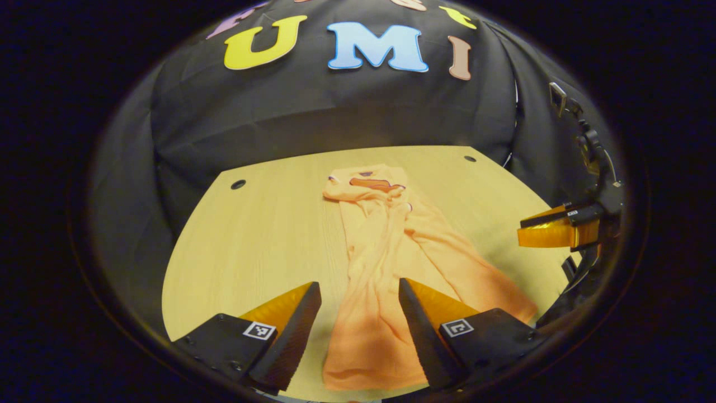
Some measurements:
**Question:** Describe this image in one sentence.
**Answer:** A fisheye view from a gripper shows an orange garment lying on a light wooden table, with another gripper at the right and colourful letters on a dark cloth backdrop.

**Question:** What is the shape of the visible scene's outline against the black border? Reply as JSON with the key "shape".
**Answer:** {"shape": "round"}

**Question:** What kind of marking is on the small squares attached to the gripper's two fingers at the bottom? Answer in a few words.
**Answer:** Black-and-white fiducial marker patterns

**Question:** What's the depth of the surface at [451, 80] in this frame?
**Answer:** 52.9 cm

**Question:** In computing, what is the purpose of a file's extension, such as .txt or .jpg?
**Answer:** It indicates the file's format, which helps the computer choose a program to open it.

**Question:** Which is at a greater distance from the camera, the surface at [269, 216] or the wooden table @ [252, 246]?
**Answer:** The surface at [269, 216]

**Question:** So which is further, the surface at [414, 139] or the surface at [287, 84]?
**Answer:** The surface at [414, 139]

**Question:** What distance is the surface at [429, 169] from the camera at?
**Answer:** 51.7 cm

